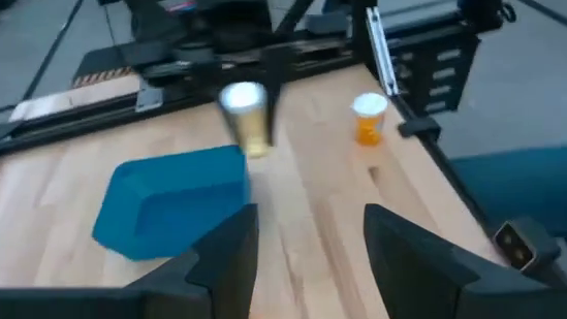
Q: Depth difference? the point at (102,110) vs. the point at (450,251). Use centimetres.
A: approx. 57.7 centimeters
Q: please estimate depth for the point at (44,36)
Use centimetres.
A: approx. 313.7 centimeters
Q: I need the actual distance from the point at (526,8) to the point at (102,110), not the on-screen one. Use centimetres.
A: approx. 267.3 centimeters
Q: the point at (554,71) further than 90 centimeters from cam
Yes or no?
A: yes
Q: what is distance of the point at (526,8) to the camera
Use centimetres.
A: approx. 221.2 centimeters
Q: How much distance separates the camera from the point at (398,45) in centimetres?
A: approx. 64.1 centimeters
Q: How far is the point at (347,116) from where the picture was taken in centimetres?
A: approx. 55.4 centimeters
